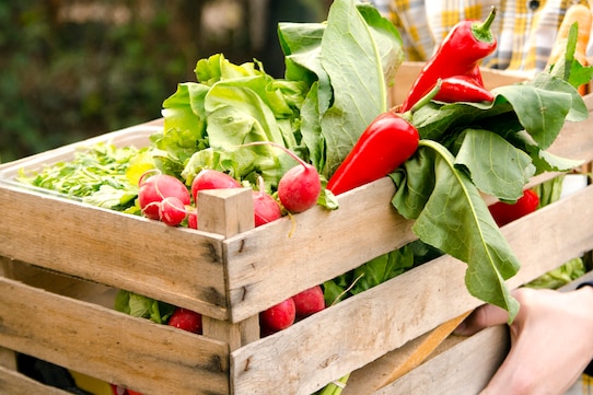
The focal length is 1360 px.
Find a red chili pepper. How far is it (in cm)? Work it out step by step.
Position in the image: (380, 149)
Edges: (333, 193), (441, 82)
Size in the image = sqrt((441 - 333)^2 + (193 - 82)^2) = 155 px
Actual size ≈ 13.9 cm
Depth = focal length * actual size / size in the image = 1360 * 13.9 / 155 = 122.0 cm
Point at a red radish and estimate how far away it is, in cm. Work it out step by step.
Position in the image: (297, 183)
Edges: (274, 142), (309, 208)
Size in the image = sqrt((309 - 274)^2 + (208 - 142)^2) = 75 px
Actual size ≈ 6.2 cm
Depth = focal length * actual size / size in the image = 1360 * 6.2 / 75 = 112.4 cm
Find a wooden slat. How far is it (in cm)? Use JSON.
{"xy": [341, 233], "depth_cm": 119.0}
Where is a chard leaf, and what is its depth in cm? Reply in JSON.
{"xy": [352, 71], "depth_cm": 130.4}
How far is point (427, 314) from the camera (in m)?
1.288
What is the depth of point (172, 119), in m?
1.300
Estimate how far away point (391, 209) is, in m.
1.236
